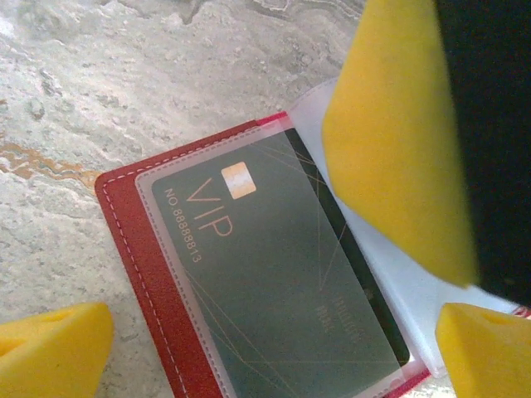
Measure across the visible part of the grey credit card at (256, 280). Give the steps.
Actual span ≈ 6.0 cm
Opposite edges: (191, 311), (352, 237)
Span in pixels = √((352 - 191)² + (311 - 237)²) = 177 px
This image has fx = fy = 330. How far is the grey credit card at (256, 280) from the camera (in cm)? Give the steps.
Distance from the camera = focal length · actual span / span in pixels = 330 · 6.0 / 177 = 11.2 cm
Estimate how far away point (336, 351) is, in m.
0.107
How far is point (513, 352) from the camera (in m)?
0.065
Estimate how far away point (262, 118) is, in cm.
12.2
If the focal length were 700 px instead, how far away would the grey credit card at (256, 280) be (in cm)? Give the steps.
Distance from the camera = focal length · actual span / span in pixels = 700 · 6.0 / 177 = 23.7 cm
